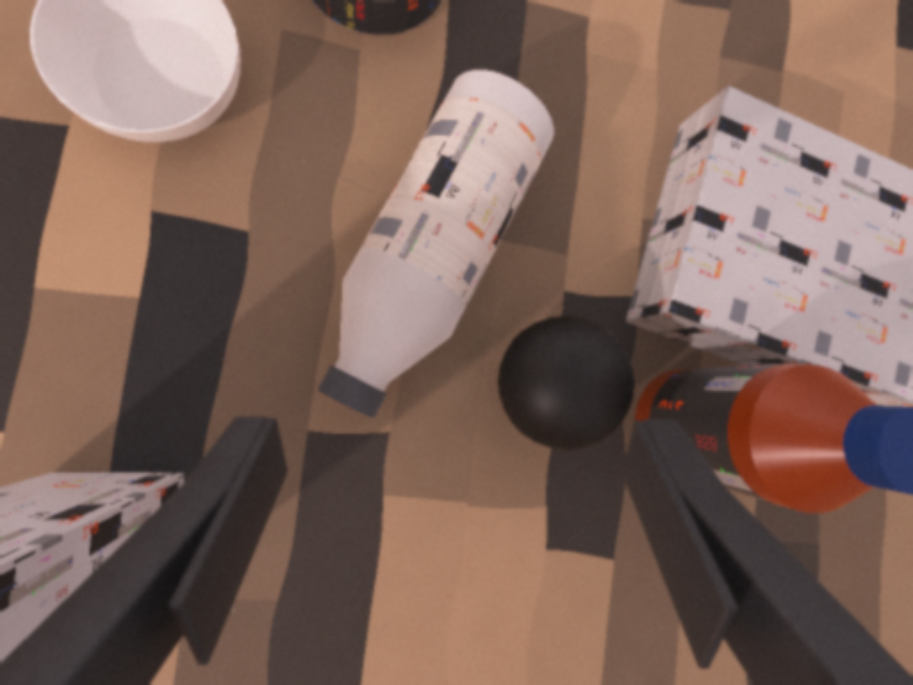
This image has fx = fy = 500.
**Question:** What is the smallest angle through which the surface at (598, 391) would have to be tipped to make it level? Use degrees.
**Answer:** Around 8 degrees

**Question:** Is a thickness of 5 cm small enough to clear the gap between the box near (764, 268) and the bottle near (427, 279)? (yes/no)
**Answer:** Yes

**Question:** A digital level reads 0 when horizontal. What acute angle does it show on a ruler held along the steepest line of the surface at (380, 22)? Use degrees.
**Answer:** Around 90 degrees

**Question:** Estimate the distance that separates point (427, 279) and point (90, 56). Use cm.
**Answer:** Around 21 cm

